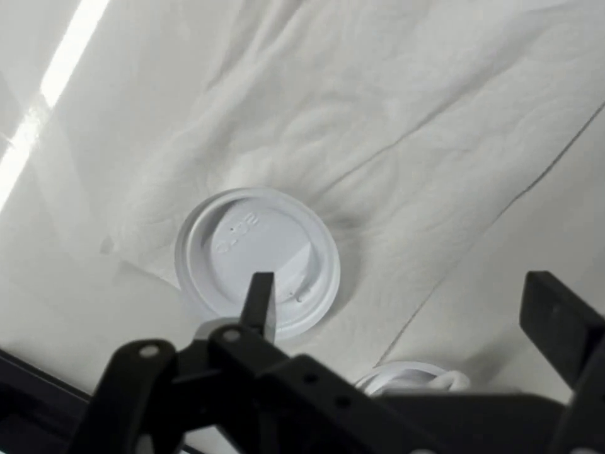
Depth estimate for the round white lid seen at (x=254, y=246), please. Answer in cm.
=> About 27.4 centimeters from the camera.
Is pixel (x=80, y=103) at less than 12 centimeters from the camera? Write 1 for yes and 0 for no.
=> 0
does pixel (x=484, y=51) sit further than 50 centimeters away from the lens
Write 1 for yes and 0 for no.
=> 0
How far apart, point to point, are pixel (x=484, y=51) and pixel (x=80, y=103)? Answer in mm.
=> It comes to 216 millimeters.
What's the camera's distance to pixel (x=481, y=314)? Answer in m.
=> I'd estimate 0.267 meters.
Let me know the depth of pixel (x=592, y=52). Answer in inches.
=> Maybe 8.3 inches.
